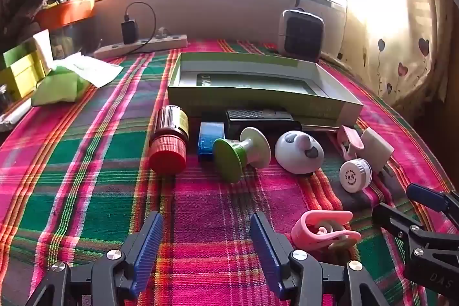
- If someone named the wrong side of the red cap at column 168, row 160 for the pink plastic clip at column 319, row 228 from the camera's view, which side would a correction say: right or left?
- right
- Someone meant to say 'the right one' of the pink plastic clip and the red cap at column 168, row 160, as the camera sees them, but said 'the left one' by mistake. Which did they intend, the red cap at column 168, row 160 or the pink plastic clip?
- the pink plastic clip
